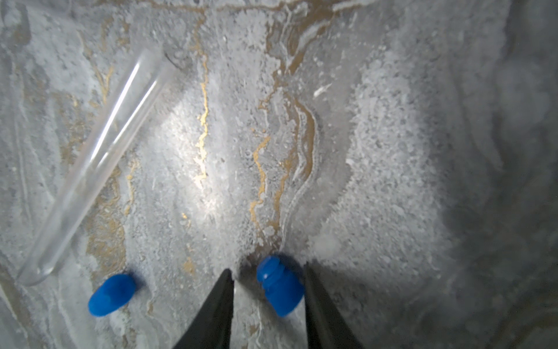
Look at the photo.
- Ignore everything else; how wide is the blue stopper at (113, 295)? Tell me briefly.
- To grasp the blue stopper at (113, 295), the gripper must open about 1.5 centimetres.
